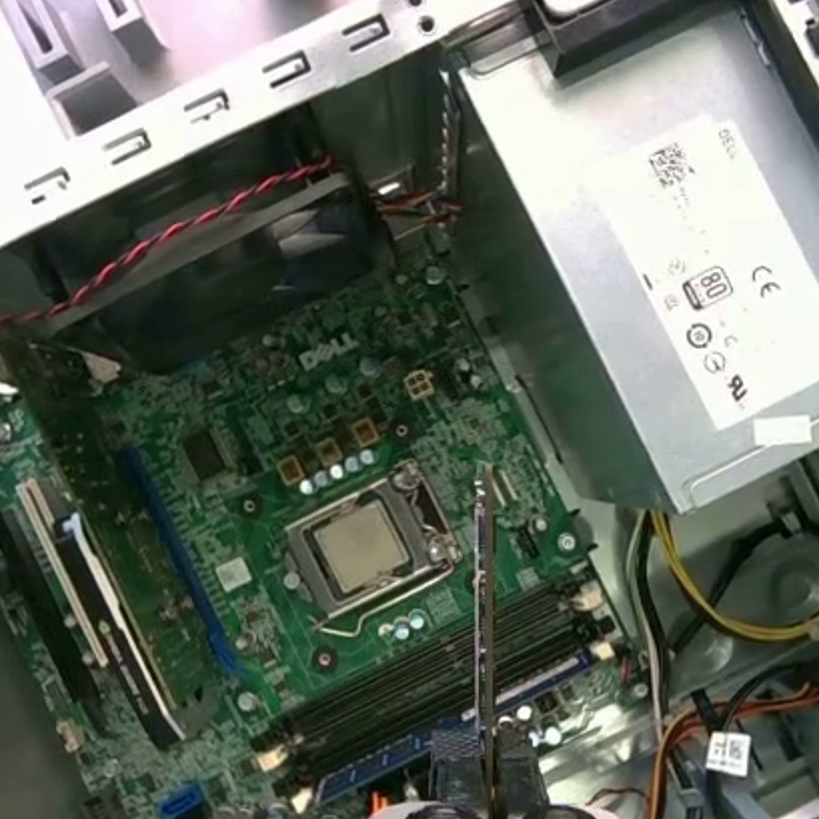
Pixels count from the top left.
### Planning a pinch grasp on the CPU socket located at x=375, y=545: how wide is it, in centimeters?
Probably around 7 cm.

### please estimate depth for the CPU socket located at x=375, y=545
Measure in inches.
Depth: 14 in.

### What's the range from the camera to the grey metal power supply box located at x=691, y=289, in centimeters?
Estimated at 21 cm.

